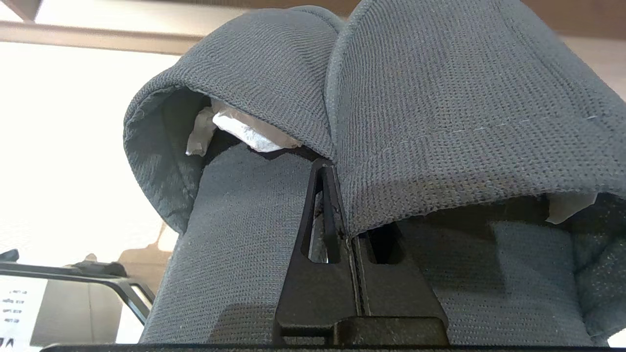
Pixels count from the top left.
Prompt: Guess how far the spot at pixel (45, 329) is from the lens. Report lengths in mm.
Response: 346 mm

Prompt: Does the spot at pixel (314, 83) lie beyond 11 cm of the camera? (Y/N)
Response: Y

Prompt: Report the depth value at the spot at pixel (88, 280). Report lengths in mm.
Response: 353 mm

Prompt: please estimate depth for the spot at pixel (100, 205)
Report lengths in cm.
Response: 60.7 cm

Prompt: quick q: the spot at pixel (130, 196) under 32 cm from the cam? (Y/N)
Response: N

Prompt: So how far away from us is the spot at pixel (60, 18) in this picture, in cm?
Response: 60.4 cm

